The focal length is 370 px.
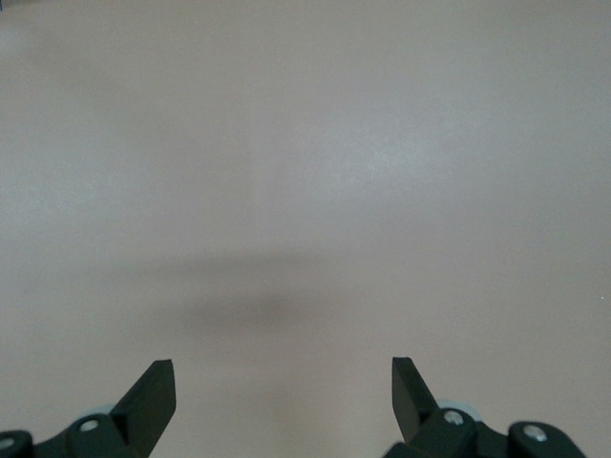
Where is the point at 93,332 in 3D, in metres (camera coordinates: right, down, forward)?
(-0.393, 0.187, 0.671)

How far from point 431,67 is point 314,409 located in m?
0.619

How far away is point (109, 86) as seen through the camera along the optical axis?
0.624 metres

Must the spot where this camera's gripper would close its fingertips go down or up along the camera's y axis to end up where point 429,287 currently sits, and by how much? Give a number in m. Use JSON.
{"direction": "down", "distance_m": 0.038}

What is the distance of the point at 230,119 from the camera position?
618 mm

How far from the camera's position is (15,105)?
2.089 feet

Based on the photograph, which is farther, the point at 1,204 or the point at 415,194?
the point at 1,204

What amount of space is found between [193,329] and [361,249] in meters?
0.331

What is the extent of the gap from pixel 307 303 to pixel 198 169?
0.980 feet

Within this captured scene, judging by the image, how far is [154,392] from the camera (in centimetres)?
13.0

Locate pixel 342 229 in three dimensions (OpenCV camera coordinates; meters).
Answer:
(0.058, -0.002, 0.626)

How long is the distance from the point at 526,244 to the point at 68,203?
79.3 centimetres

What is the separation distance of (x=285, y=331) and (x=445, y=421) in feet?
1.858

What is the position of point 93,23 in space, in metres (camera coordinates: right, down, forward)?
(-0.361, -0.349, 0.615)

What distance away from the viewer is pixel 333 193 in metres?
0.621

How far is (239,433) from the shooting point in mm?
675

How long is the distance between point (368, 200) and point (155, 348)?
0.464 meters

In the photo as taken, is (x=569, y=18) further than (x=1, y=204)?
No

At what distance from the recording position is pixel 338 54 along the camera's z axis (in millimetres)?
597

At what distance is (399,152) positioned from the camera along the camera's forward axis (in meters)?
0.608

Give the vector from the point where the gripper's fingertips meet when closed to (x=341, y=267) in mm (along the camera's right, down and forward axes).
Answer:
(68, 4, 469)

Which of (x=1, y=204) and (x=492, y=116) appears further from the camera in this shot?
(x=1, y=204)

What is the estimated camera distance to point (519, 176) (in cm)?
60.1

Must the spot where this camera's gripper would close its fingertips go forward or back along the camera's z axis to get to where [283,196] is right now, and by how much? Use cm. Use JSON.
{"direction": "forward", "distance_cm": 46.3}

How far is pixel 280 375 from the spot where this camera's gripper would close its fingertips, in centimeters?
53.6
